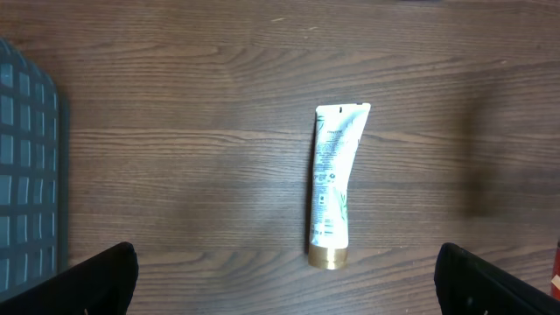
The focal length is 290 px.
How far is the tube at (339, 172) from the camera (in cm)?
37.0
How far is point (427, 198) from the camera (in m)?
0.40
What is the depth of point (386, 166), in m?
0.40
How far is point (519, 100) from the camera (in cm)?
43.4
